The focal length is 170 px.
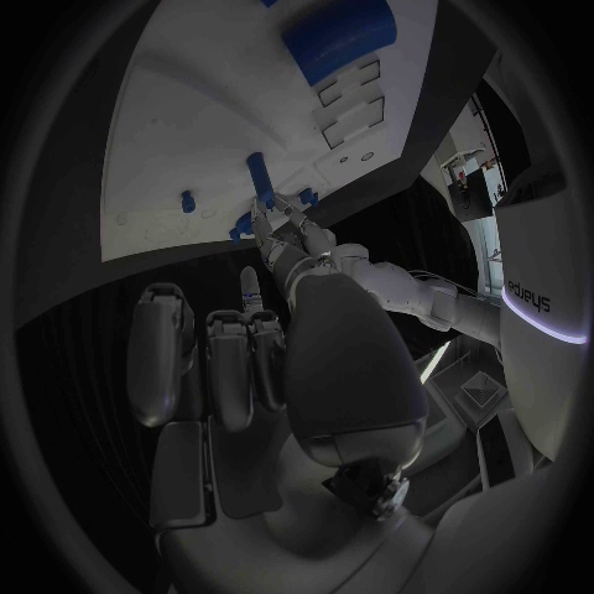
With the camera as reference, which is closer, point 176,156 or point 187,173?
point 176,156

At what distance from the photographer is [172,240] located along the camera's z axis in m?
0.214

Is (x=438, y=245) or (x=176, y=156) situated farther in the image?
(x=438, y=245)

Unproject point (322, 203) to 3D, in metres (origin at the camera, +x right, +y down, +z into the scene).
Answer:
(0.076, -0.190, 0.400)

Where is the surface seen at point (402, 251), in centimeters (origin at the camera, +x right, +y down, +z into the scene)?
(80.9, -26.0, 105.3)

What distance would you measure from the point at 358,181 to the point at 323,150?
201mm

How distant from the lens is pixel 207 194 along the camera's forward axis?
0.154 meters

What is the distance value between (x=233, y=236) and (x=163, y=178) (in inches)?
7.96

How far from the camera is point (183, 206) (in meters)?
0.129

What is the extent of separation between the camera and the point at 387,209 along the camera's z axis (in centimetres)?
107.5

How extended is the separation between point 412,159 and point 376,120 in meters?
0.291

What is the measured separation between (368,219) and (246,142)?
1160mm

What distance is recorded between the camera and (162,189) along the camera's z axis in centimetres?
10.8

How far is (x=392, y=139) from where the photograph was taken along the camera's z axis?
0.196m

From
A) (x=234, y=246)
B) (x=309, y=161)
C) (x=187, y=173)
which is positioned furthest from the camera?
(x=234, y=246)

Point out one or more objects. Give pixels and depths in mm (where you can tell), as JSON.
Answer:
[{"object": "large blue cylinder", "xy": [337, 37]}, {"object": "upright blue peg", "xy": [258, 171], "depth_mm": 135}]

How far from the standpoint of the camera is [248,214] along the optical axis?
0.265m

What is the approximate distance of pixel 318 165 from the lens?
21.2 centimetres
